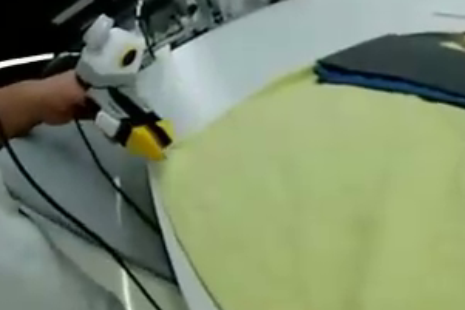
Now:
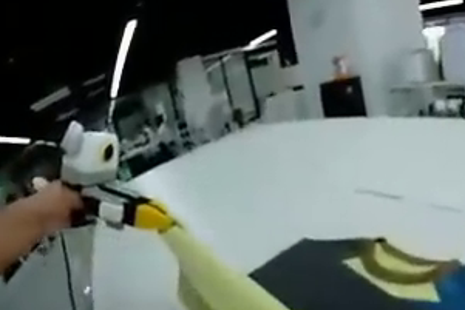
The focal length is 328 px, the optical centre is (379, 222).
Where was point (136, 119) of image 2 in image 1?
[168, 12]
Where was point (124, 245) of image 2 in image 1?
[176, 80]
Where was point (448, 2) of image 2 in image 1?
out of view
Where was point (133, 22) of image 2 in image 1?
out of view
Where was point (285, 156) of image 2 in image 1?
[346, 3]
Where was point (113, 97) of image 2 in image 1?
out of view
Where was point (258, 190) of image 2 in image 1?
[325, 21]
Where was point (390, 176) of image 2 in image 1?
[464, 8]
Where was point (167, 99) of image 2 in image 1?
out of view
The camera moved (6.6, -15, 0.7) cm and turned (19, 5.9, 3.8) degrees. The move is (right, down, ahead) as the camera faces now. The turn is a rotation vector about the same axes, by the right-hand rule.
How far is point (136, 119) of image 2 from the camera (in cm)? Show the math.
Same point in image 1: (168, 12)
Lens distortion: too large to triangulate
Depth by eye ≈ 413.0 cm
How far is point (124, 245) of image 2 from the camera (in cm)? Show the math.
Same point in image 1: (176, 80)
Lens distortion: too large to triangulate
Depth by eye ≈ 62.6 cm
